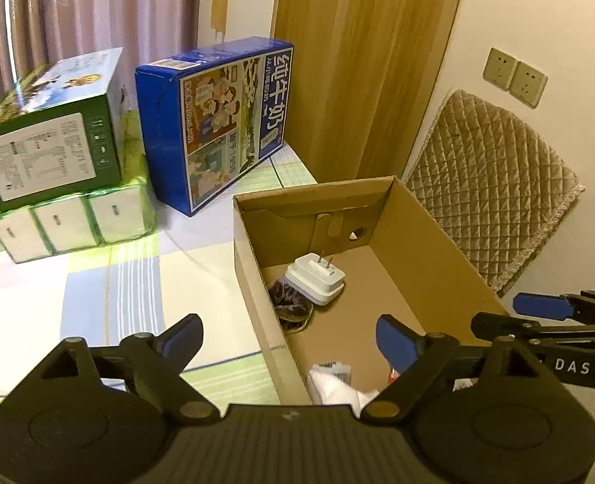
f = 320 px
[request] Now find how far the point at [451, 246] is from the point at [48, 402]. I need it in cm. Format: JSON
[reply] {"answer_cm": 36.0}
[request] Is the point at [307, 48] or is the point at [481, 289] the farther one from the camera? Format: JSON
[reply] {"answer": "point at [307, 48]"}
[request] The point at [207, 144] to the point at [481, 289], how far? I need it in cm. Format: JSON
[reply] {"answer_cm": 40.1}
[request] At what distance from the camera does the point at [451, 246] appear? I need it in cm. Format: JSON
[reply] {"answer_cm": 32.5}
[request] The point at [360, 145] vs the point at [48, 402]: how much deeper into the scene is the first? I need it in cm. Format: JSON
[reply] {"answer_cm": 77.8}
